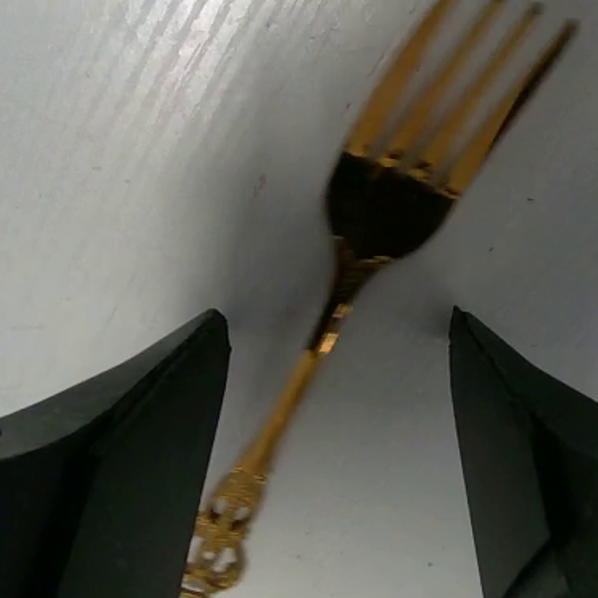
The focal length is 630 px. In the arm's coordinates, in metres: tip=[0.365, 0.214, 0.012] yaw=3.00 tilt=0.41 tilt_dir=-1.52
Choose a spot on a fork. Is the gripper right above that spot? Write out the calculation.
Fork: pixel (392, 194)
Spot straight below the gripper: (340, 325)
Gap right in the image ≈ 0.011 m
Gap up in the image ≈ 0.035 m
Image right, in the arm's axes = (cos(yaw), sin(yaw)) = (cos(3.00), sin(3.00)) = (-0.990, 0.141)
Image up, in the arm's axes = (-sin(yaw), cos(yaw)) = (-0.141, -0.990)
Move = gap right · image right + gap up · image up = 0.011 · (-0.990, 0.141) + 0.035 · (-0.141, -0.990) = (-0.016, -0.033) m
Goal = tip + move = (0.365, 0.214) + (-0.016, -0.033) = (0.349, 0.181) m
Distance to move = √((-0.016)² + (-0.033)²) = 0.037 m
Lined up (within 0.02 m)? 0.037 ≥ 0.02, so no
